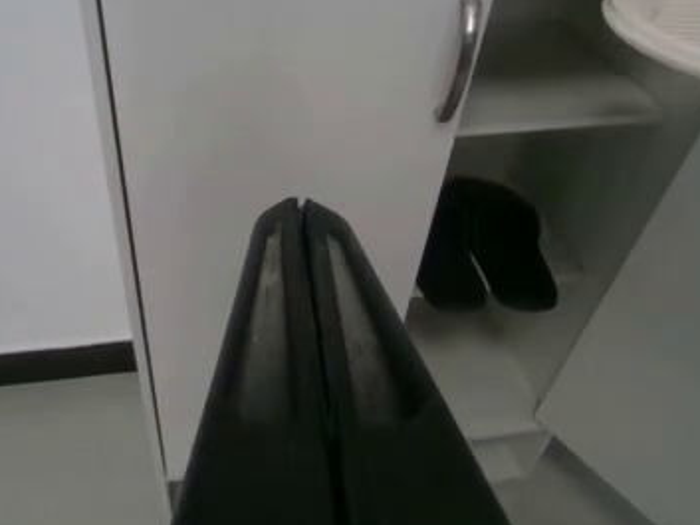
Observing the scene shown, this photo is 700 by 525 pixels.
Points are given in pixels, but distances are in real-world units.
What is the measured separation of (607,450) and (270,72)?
1.982 feet

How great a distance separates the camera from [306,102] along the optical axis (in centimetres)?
39.2

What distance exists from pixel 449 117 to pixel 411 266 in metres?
0.145

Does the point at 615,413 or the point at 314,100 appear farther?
the point at 615,413

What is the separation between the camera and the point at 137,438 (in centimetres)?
85.3

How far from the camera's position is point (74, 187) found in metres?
0.685

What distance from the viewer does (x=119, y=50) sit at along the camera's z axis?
0.324 m

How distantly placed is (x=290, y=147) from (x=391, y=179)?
0.283 ft

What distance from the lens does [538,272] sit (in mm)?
721

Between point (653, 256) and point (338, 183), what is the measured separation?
34.0cm

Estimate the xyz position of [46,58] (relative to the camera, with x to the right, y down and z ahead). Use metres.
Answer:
(-0.286, -0.194, 0.577)

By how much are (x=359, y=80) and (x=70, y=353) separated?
25.73 inches

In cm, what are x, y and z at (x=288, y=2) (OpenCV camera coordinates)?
(-3.3, -13.9, 34.4)

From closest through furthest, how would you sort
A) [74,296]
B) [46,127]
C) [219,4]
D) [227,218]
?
1. [219,4]
2. [227,218]
3. [46,127]
4. [74,296]

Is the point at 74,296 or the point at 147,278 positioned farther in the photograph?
the point at 74,296

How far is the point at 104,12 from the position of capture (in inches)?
12.11

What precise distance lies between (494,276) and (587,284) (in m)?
0.104

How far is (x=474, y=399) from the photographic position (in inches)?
33.56

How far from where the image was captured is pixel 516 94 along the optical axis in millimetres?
577

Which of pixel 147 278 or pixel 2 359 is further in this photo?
pixel 2 359

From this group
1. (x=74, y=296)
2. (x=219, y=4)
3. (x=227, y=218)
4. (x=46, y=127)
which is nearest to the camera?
(x=219, y=4)

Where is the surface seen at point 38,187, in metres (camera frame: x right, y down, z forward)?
(-0.341, -0.083, 0.671)

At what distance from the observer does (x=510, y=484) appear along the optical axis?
91.4cm
